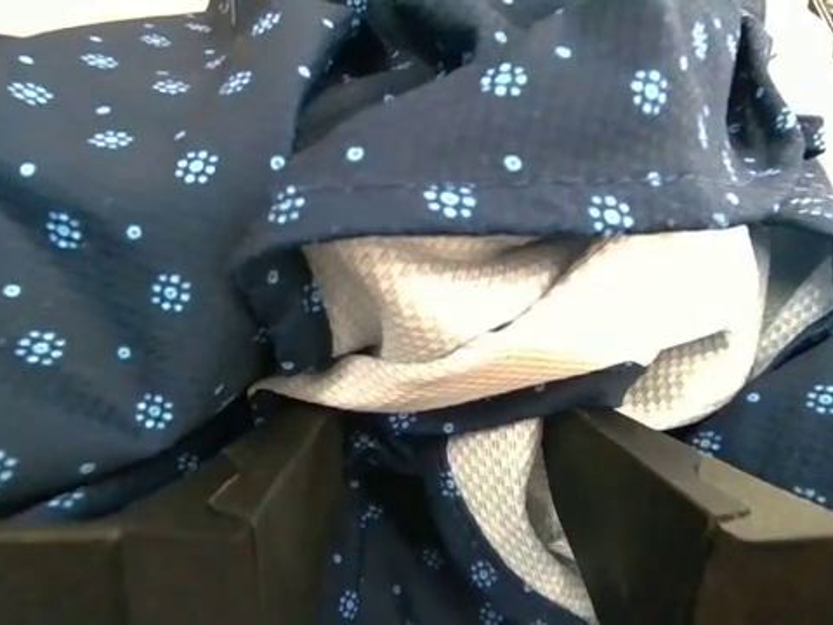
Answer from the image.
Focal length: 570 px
[INFO] the white waffle cloth at column 535, row 330 sideways correction: 1.0 cm right.
